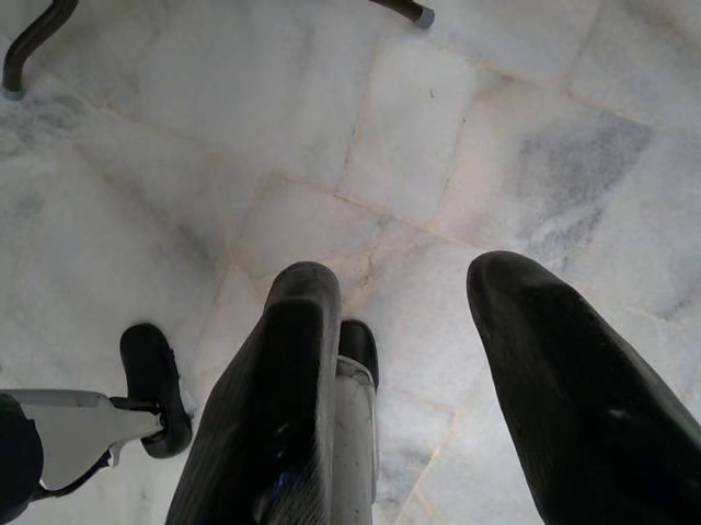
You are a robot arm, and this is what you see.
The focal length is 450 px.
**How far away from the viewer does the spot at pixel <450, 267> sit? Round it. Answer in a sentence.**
From where the picture was taken, the spot at pixel <450, 267> is about 63 cm away.

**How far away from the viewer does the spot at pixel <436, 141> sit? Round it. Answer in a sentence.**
From where the picture was taken, the spot at pixel <436, 141> is about 63 cm away.

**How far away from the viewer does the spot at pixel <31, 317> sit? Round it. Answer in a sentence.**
From where the picture was taken, the spot at pixel <31, 317> is about 65 cm away.

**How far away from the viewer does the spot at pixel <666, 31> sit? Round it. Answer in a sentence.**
From where the picture was taken, the spot at pixel <666, 31> is about 62 cm away.

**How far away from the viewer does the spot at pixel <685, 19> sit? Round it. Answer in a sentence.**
From where the picture was taken, the spot at pixel <685, 19> is about 62 cm away.

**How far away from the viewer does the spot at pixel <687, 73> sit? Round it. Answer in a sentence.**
From where the picture was taken, the spot at pixel <687, 73> is about 62 cm away.

